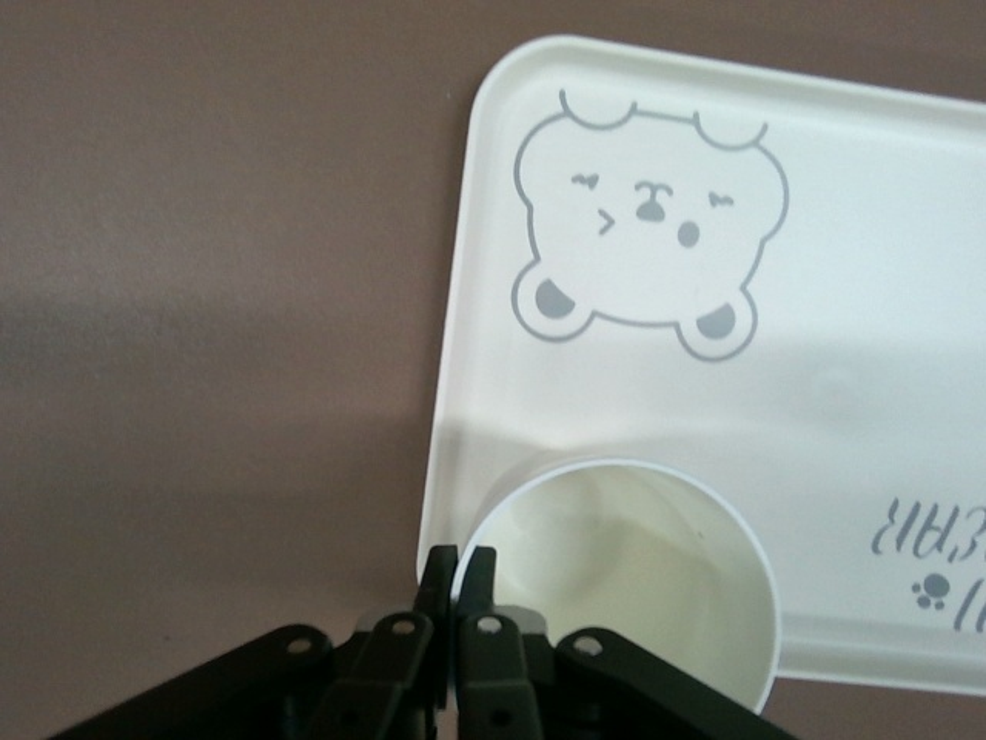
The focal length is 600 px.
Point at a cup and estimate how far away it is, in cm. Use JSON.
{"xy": [618, 543], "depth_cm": 21.3}
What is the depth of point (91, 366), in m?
0.22
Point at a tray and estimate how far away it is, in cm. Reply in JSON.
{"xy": [720, 265], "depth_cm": 22.4}
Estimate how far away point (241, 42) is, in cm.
21.0
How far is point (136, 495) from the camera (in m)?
0.22
